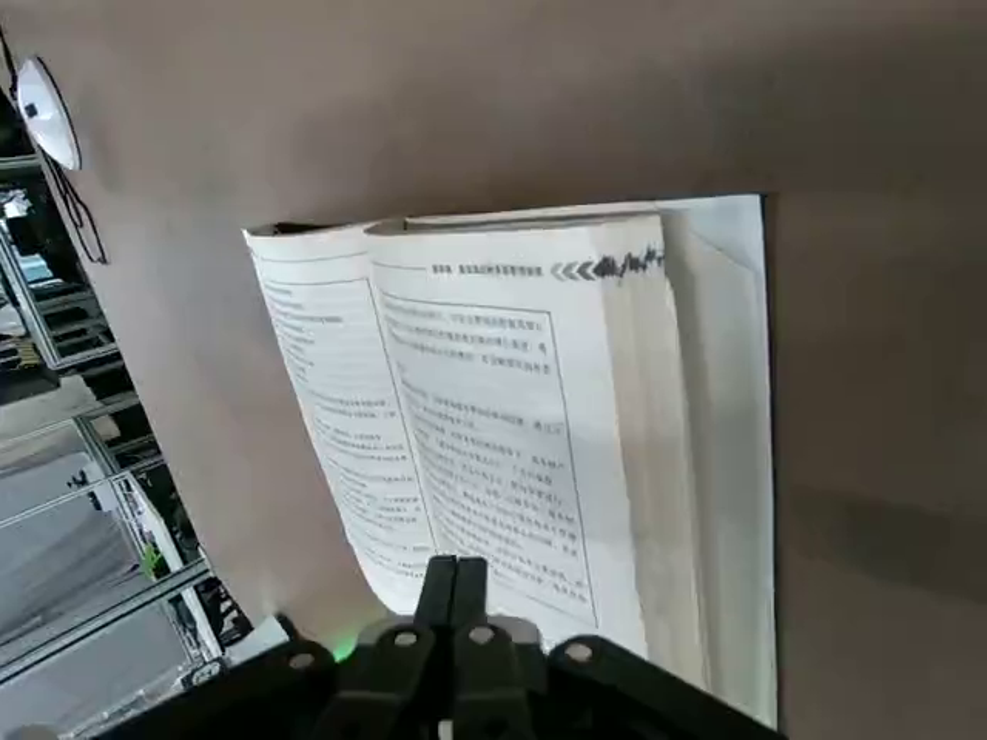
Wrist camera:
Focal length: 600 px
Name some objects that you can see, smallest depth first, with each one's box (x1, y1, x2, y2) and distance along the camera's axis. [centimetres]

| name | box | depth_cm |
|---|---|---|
| open book | [245, 196, 774, 722] | 17.8 |
| white round device | [17, 57, 80, 170] | 74.9 |

